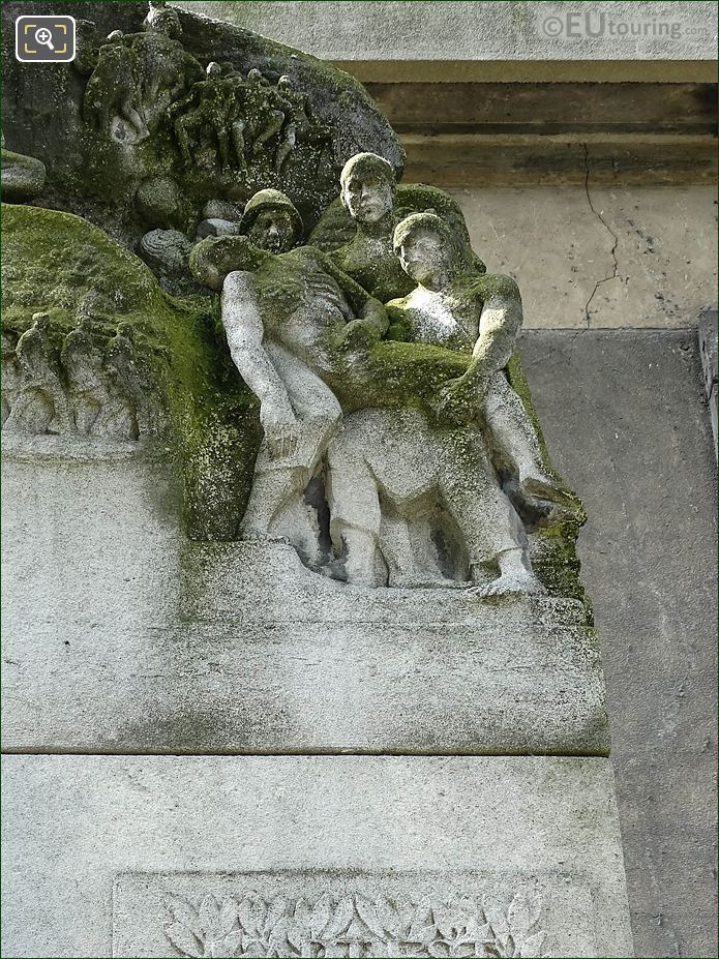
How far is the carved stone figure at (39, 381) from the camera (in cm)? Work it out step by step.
Edges: (37, 314), (40, 435)
True size ≈ 33.8 cm
Size in pixels = √((40 - 37)² + (435 - 314)²) = 121 px
Focal length ≈ 2770 px
Distance from the camera = focal length · true size / size in pixels = 2770 · 33.8 / 121 = 773.8 cm
